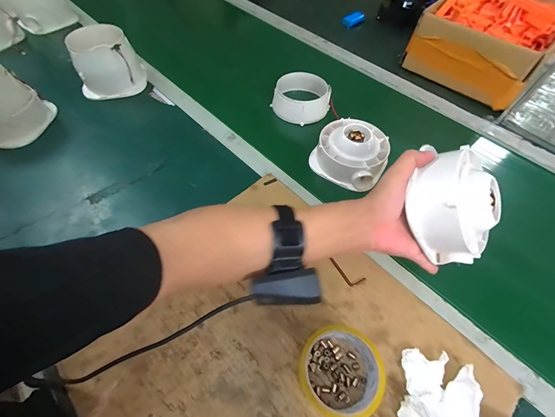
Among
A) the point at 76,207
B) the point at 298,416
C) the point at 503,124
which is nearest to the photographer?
the point at 298,416

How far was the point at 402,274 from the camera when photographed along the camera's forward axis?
0.409 m

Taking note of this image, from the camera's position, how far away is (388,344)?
1.156 feet

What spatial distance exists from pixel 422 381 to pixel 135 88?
0.767 m

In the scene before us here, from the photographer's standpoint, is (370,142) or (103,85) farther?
(103,85)

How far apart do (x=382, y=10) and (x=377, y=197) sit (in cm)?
86.1

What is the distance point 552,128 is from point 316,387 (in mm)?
724

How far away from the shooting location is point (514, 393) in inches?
12.99

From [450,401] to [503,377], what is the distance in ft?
0.290

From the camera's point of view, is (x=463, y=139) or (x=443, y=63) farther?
(x=463, y=139)

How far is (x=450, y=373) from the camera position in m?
0.339

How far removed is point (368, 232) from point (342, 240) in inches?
1.28

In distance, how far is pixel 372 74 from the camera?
0.709 meters

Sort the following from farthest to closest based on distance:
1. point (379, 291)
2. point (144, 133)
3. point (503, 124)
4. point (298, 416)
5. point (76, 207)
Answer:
point (503, 124) > point (144, 133) > point (76, 207) > point (379, 291) > point (298, 416)

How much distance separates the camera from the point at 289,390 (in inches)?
12.73

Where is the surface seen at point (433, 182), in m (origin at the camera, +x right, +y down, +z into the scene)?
(0.179, -0.030, 0.314)

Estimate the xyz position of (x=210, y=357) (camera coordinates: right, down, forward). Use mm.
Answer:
(-83, 184, 339)

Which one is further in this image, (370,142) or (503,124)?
(503,124)

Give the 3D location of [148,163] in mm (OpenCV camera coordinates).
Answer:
(-239, -83, 506)

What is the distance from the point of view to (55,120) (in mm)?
592

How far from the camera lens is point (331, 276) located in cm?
39.5

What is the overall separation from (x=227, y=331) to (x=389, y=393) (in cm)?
21.0

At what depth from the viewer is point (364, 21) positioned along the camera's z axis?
2.834 ft
